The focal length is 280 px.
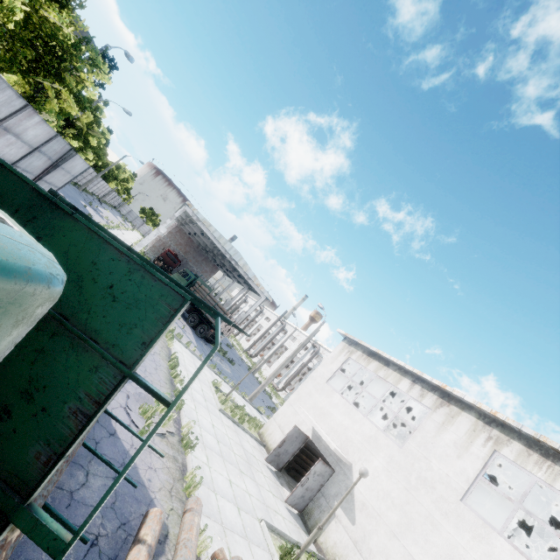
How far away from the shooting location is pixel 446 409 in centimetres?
1145

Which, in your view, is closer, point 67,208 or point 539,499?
point 67,208

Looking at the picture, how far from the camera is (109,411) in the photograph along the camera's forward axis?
6602mm

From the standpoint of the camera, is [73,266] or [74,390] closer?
[74,390]

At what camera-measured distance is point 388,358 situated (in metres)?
14.5

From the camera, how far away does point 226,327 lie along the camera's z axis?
27.5m

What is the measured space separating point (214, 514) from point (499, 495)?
22.1 m

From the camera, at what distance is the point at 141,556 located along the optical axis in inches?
151

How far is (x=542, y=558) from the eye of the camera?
17.3m

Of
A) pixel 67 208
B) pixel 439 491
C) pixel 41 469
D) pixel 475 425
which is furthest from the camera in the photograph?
pixel 475 425

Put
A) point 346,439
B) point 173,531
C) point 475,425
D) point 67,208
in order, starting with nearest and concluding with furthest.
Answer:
1. point 67,208
2. point 173,531
3. point 475,425
4. point 346,439

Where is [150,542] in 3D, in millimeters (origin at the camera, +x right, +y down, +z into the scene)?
(-1891, 3839, 4102)

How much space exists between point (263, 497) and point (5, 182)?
478 inches

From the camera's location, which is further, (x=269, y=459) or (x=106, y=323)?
(x=269, y=459)

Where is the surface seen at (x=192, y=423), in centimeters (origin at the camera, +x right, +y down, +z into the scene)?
(-322, 533, 1037)

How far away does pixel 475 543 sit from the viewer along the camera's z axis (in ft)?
27.2

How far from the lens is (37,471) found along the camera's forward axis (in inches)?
70.5

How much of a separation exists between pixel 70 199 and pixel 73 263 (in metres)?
34.7

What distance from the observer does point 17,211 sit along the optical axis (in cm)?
217

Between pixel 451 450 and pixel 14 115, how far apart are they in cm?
1738

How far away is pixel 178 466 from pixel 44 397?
708 centimetres

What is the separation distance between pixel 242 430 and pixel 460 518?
975 centimetres

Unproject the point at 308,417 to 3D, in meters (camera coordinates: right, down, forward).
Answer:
(1.36, 6.58, 13.38)
